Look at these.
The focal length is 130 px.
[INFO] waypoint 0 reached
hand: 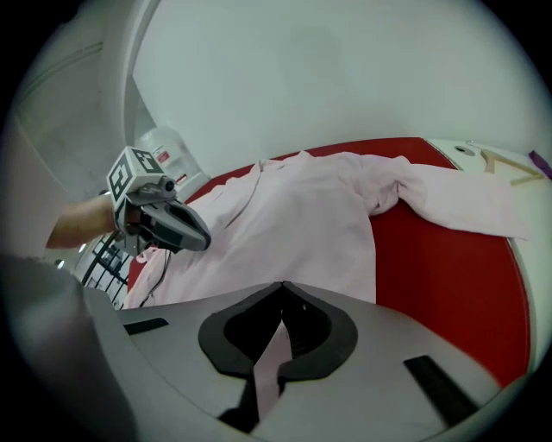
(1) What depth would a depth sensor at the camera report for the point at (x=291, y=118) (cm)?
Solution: The depth of the point at (x=291, y=118) is 42.4 centimetres.
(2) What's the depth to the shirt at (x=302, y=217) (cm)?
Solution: Along the camera's viewing axis, the shirt at (x=302, y=217) is 19.0 centimetres out.
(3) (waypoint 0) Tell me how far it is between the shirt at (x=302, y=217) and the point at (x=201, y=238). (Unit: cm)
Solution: Between the shirt at (x=302, y=217) and the point at (x=201, y=238), the distance is 14.7 centimetres.
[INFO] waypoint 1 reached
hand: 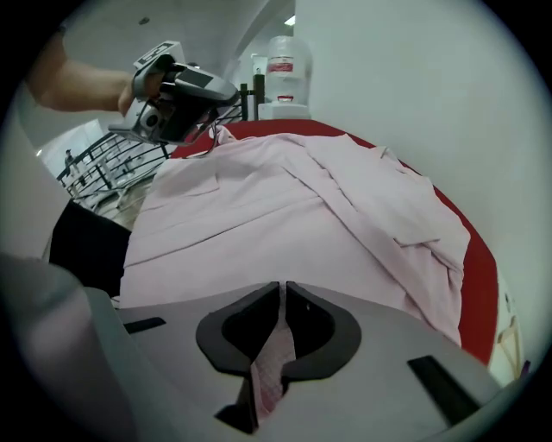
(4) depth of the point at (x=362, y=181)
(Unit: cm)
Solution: The distance from the camera to the point at (x=362, y=181) comes out to 21.0 centimetres.
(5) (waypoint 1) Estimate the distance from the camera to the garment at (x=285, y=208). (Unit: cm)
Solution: The z-distance from the camera to the garment at (x=285, y=208) is 16.5 centimetres.
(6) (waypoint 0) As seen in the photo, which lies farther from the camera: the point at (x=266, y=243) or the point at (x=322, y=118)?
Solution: Between the point at (x=266, y=243) and the point at (x=322, y=118), the greater distance from the camera belongs to the point at (x=322, y=118).
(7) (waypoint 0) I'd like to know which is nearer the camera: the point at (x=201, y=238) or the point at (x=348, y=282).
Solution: The nearer to the camera, of the point at (x=201, y=238) and the point at (x=348, y=282), is the point at (x=348, y=282).
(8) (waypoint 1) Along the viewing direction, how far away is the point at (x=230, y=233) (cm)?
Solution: In camera coordinates, the point at (x=230, y=233) has a depth of 13.7 centimetres.
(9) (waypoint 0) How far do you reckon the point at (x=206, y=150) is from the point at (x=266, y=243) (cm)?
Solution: Measured in 3D, the distance from the point at (x=206, y=150) to the point at (x=266, y=243) is 86.3 centimetres.
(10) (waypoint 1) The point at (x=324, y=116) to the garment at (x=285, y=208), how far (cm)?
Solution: A straight line from the point at (x=324, y=116) to the garment at (x=285, y=208) would be 85.4 centimetres long.
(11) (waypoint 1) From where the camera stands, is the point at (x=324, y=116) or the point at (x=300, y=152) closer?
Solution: Between the point at (x=324, y=116) and the point at (x=300, y=152), the one closer to the camera is the point at (x=300, y=152).
